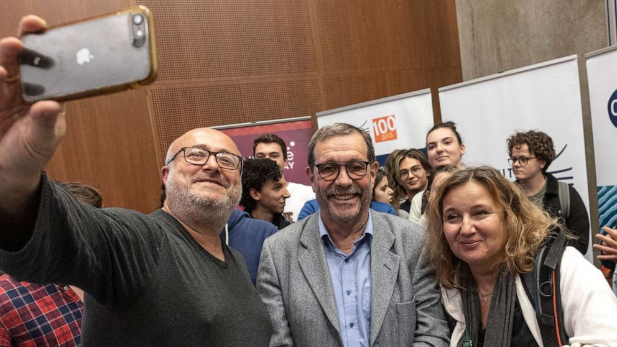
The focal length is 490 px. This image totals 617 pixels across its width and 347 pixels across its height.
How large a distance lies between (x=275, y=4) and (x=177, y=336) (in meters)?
5.63

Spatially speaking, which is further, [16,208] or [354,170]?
[354,170]

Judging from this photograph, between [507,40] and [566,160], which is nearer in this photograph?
[566,160]

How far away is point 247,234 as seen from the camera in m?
2.53

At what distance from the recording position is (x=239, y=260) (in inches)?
76.9

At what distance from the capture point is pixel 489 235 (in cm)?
186

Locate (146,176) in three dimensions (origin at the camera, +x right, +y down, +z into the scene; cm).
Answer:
(-183, 3, 546)

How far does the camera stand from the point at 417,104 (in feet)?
17.4

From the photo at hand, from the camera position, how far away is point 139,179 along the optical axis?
17.8 feet

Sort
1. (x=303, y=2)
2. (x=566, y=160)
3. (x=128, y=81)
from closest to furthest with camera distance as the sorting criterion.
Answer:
(x=128, y=81) < (x=566, y=160) < (x=303, y=2)

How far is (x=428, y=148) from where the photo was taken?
4027 millimetres

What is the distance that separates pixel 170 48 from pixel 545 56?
186 inches

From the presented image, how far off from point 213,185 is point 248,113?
444 centimetres

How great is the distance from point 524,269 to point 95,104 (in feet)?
15.7

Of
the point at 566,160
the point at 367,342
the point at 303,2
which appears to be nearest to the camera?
the point at 367,342

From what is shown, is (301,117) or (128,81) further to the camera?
(301,117)

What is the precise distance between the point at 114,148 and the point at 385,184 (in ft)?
10.0

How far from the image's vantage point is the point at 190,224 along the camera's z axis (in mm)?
1790

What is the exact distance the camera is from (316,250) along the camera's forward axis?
2107mm

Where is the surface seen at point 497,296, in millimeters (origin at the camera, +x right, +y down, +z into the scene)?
(710, 462, 1824)

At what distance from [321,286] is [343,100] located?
16.5 ft

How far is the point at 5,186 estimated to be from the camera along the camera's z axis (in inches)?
32.9

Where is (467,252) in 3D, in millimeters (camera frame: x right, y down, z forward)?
(616, 307, 1881)
